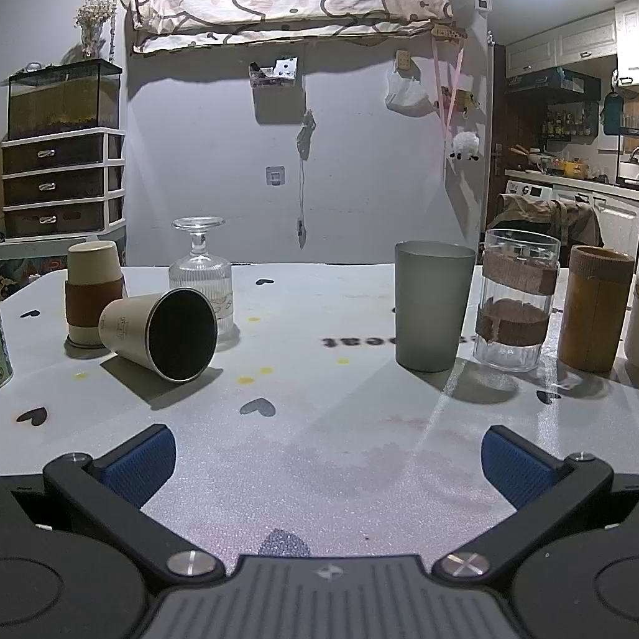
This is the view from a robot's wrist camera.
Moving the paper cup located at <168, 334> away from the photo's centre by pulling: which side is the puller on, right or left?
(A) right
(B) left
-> (B)
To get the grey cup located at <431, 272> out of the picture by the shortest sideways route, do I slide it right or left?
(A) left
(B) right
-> (B)
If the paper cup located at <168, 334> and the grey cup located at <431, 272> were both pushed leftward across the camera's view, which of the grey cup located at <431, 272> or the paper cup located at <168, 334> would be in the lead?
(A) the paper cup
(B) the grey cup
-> (A)
